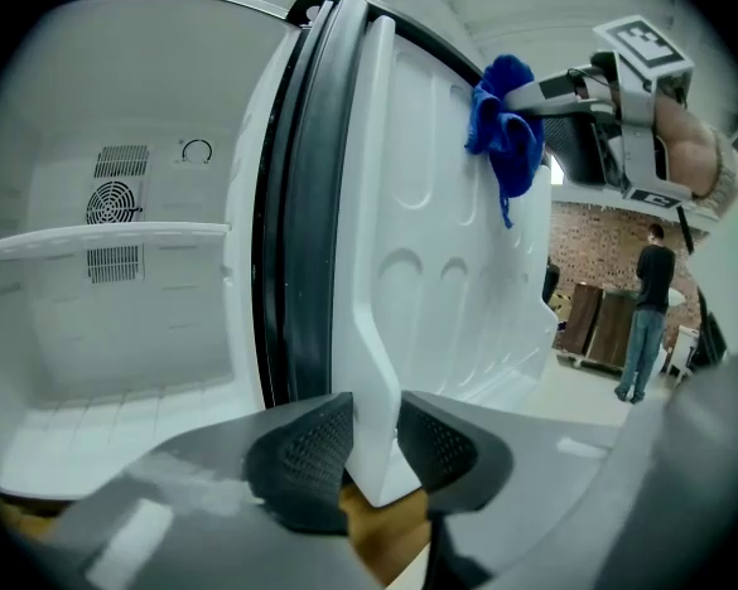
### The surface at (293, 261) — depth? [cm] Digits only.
9.0

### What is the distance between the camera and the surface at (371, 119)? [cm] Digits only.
7.9

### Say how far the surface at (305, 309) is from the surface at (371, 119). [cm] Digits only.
10.8

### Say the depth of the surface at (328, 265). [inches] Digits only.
3.9

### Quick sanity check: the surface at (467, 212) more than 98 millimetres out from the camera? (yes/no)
yes

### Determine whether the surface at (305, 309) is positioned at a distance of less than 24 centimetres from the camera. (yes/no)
yes

